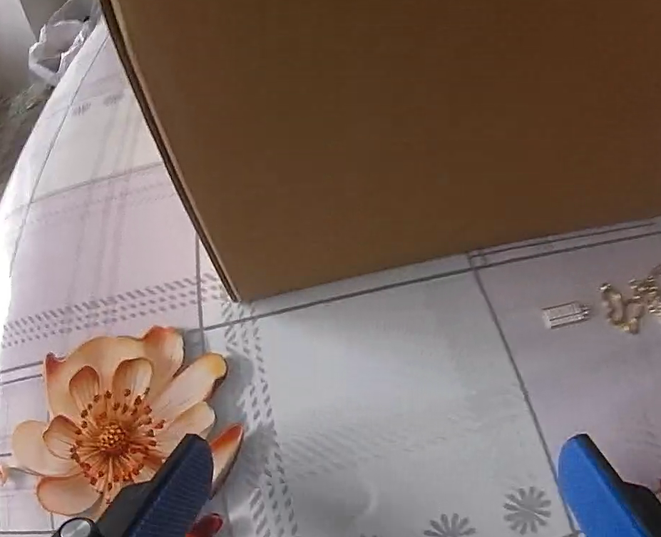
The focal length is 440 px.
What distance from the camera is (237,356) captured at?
0.464 feet

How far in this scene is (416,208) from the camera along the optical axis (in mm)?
129

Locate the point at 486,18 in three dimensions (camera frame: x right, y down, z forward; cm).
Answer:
(3.0, -5.3, 7.6)

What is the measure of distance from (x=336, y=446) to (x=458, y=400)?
0.132ft

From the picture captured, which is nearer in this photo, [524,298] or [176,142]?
[176,142]

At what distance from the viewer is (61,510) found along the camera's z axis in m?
0.111

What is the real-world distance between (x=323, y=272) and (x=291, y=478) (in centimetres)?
6.7

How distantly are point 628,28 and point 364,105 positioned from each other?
69 millimetres

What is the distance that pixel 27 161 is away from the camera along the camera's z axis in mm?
224

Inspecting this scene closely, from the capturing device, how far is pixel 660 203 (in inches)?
5.98

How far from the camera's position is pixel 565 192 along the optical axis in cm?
13.5

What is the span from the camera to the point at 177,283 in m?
0.160

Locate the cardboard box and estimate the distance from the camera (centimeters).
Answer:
(452, 78), 9.0 centimeters

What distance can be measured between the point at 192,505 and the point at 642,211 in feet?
0.656

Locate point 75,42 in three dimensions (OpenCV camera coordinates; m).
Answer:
(-0.897, -0.806, 1.191)

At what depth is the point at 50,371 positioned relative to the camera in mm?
141

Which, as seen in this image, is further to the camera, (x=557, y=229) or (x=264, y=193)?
(x=557, y=229)
